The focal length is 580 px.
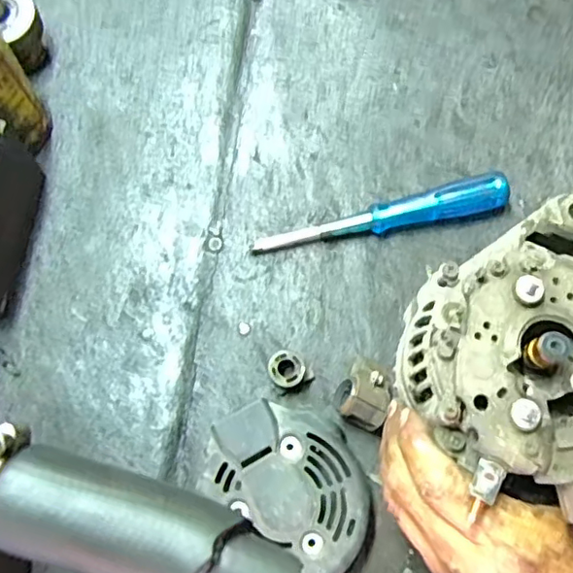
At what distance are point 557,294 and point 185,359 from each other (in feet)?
0.823

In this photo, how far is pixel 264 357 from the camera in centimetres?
41.7

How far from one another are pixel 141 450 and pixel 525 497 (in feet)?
0.809

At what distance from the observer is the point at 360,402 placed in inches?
14.92

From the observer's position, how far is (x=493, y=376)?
27.0 cm

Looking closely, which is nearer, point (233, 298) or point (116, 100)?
point (233, 298)

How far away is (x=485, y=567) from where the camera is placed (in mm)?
271

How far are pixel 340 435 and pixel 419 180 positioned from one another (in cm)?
21.0

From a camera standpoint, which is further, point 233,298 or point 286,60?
point 286,60

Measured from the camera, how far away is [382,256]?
0.441 meters

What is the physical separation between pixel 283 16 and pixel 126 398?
353 mm

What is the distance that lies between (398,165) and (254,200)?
11.9cm

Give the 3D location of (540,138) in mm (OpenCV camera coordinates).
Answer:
(203, -118, 464)

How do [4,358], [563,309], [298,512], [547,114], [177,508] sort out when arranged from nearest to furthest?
[177,508]
[563,309]
[298,512]
[4,358]
[547,114]

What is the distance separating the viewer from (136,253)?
443 mm

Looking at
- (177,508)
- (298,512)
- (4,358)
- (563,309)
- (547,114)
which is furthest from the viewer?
(547,114)

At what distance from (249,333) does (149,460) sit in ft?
0.364

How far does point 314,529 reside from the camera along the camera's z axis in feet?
1.183

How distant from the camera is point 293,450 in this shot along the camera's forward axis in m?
0.375

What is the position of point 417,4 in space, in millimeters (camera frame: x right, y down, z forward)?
(113, -245, 504)

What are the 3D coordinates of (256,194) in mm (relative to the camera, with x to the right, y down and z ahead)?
(-23, -72, 457)

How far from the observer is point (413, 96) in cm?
47.9
